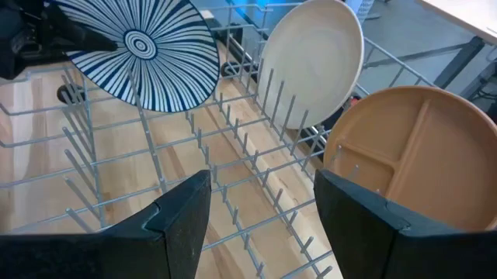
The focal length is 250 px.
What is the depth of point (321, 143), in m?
0.456
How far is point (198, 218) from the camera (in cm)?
8.5
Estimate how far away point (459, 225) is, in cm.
26.2
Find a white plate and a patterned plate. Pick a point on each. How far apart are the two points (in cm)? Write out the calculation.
White plate: pixel (313, 53), depth: about 40.7 cm
Patterned plate: pixel (158, 29), depth: about 32.3 cm
Offset across the image: about 22.1 cm
Depth offset = 40.7 - 32.3 = 8.4 cm
Distance = sqrt(offset across the image^2 + depth offset^2) = sqrt(22.1^2 + 8.4^2) = 23.6 cm
